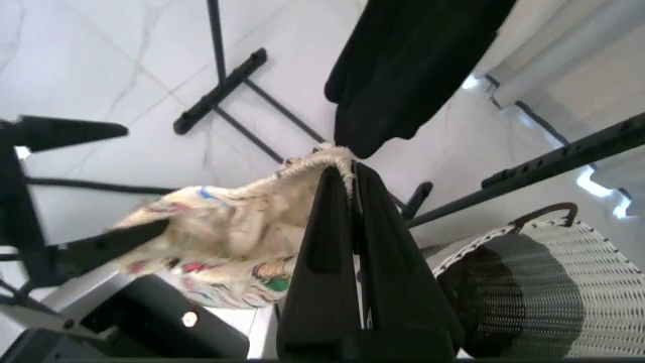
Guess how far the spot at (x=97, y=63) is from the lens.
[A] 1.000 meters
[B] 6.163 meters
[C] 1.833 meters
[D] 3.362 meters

[A] 1.000 meters

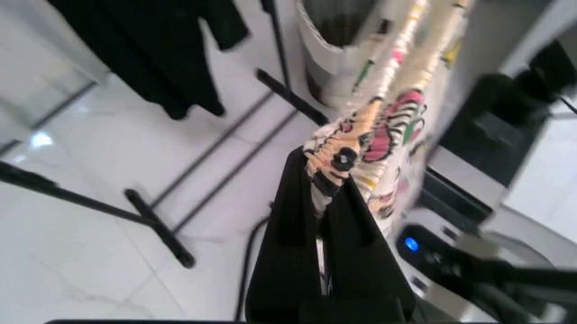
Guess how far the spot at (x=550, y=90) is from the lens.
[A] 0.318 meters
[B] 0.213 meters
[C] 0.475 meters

[C] 0.475 meters

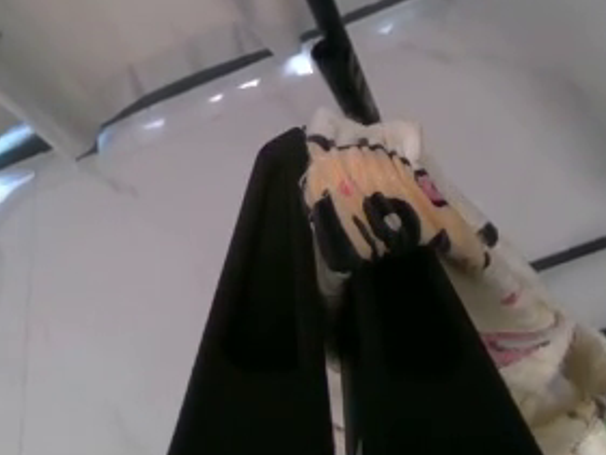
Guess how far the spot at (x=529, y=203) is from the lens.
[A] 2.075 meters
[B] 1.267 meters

[B] 1.267 meters

